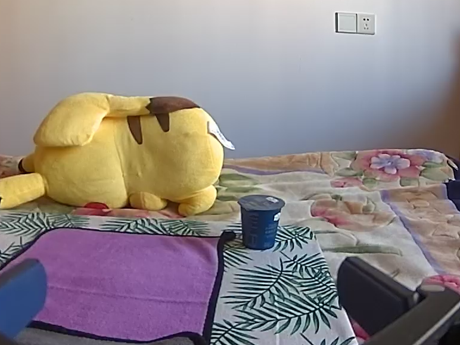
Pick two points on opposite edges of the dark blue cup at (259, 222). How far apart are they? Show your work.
Real size: about 5.2 cm
Opposite edges: (241, 222), (278, 222)
Size in pixels = 278 - 241 = 37 px
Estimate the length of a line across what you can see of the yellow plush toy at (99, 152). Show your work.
Real size: about 21.0 cm
Opposite edges: (98, 202), (101, 93)
Size in pixels = sqrt((101 - 98)^2 + (202 - 93)^2) = 109 px
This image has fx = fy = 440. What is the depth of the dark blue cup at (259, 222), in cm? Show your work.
Depth = focal length * real size / size in pixels = 440 * 5.2 / 37 = 61.8 cm
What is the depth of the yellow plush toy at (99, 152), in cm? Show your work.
Depth = focal length * real size / size in pixels = 440 * 21.0 / 109 = 84.8 cm
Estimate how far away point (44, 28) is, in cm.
179.7
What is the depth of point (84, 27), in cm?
177.8
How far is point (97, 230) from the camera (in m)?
0.666
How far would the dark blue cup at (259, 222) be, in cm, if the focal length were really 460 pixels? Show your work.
Depth = focal length * real size / size in pixels = 460 * 5.2 / 37 = 64.6 cm
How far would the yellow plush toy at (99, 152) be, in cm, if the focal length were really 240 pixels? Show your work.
Depth = focal length * real size / size in pixels = 240 * 21.0 / 109 = 46.2 cm
